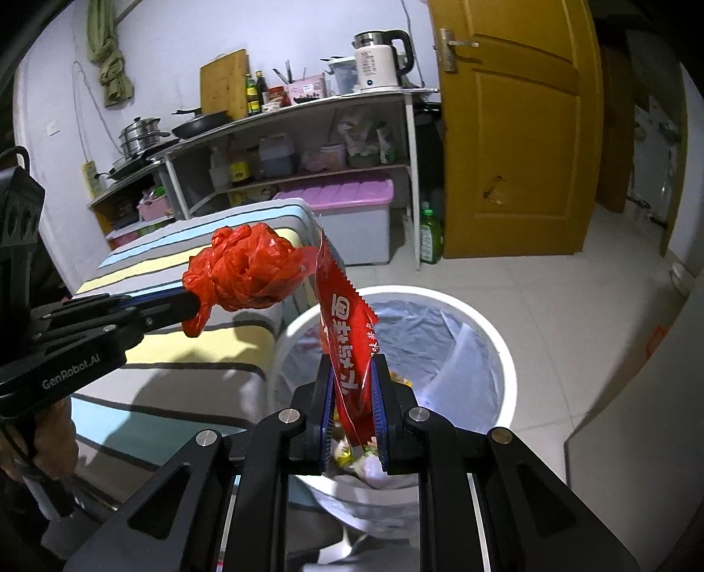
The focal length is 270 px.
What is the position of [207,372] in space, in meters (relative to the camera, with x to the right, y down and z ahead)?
(-0.124, 0.067, 0.206)

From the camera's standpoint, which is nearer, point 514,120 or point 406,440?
point 406,440

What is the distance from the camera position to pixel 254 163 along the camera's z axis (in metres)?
1.185

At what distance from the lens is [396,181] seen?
122.9cm

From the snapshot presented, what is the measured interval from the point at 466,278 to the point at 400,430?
1.078 m

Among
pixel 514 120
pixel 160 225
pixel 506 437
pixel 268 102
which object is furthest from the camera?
pixel 160 225

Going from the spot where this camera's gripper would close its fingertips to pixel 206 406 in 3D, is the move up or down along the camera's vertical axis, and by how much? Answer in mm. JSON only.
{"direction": "down", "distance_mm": 51}

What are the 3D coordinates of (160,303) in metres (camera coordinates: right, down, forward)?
(-0.108, 0.005, 0.127)

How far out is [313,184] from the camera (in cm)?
120.7

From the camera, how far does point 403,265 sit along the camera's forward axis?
1.163 meters

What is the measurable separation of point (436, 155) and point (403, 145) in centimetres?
17.4

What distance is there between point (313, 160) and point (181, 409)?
1.183m

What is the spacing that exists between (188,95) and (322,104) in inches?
39.27

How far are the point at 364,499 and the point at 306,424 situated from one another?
12.6 centimetres

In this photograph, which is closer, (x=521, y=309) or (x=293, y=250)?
(x=293, y=250)

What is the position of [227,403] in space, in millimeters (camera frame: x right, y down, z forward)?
(-93, 83, 181)

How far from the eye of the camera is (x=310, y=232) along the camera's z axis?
48.0 centimetres

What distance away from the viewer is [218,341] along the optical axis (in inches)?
9.20

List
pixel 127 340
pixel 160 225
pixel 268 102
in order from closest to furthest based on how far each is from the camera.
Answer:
pixel 127 340 < pixel 268 102 < pixel 160 225

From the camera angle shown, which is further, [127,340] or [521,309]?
[521,309]

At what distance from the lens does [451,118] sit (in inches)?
30.03

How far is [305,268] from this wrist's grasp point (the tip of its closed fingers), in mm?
54

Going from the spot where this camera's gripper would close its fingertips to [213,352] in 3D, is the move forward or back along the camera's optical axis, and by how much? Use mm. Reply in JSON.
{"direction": "forward", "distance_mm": 94}

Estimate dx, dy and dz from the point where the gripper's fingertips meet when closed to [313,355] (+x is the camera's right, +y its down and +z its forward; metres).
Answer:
(-0.045, 0.037, 0.191)

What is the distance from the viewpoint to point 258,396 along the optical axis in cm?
19.5

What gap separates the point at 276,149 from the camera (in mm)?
1100

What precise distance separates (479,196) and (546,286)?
0.476 metres
